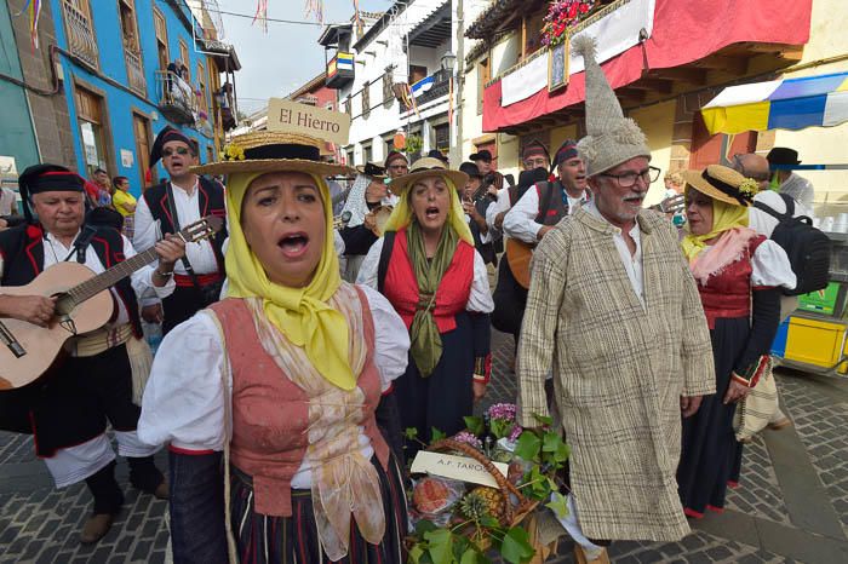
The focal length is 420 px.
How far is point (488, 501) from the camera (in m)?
1.556
